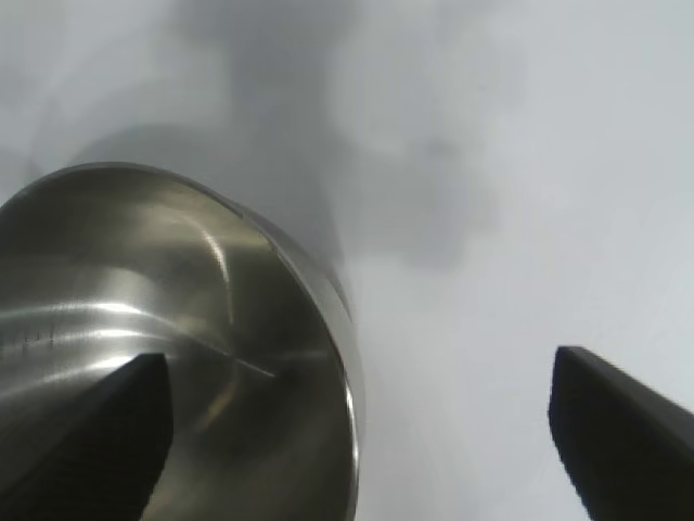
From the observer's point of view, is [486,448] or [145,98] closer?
[486,448]

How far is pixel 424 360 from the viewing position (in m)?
0.272

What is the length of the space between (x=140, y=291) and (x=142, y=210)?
0.054m

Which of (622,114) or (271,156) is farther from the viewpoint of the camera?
(271,156)

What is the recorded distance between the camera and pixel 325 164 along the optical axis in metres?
0.283

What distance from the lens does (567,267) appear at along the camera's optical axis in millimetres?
253

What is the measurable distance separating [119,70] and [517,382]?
269 mm

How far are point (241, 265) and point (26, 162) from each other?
155 mm

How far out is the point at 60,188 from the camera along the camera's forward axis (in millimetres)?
223

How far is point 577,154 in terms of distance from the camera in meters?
0.251

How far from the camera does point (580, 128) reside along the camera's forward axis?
9.85 inches

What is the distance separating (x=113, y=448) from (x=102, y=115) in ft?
0.877

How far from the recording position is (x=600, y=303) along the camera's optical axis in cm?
25.0

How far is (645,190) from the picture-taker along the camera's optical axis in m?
0.244

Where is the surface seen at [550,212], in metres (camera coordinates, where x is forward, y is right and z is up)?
(0.255, 0.091, 0.016)

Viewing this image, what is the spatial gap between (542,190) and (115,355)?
0.763 ft

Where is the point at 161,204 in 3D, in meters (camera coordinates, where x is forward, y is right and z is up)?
(0.260, -0.088, 0.020)

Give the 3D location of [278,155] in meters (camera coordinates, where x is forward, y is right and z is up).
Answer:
(0.290, -0.038, 0.048)

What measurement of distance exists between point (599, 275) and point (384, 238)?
9.9cm

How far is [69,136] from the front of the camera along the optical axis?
325 mm
